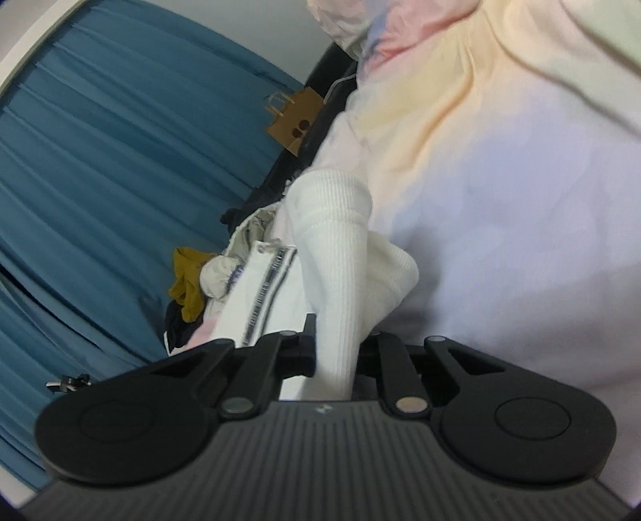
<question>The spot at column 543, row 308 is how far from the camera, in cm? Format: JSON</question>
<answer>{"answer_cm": 9.3}</answer>
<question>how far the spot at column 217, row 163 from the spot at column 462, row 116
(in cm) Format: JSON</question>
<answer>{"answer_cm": 140.8}</answer>
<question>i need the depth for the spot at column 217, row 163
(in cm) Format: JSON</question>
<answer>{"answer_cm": 138.9}</answer>
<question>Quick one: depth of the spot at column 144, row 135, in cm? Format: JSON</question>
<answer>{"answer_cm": 123.4}</answer>
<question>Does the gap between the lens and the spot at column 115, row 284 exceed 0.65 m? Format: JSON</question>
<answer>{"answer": true}</answer>
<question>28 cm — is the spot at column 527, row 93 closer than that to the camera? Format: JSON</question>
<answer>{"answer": true}</answer>
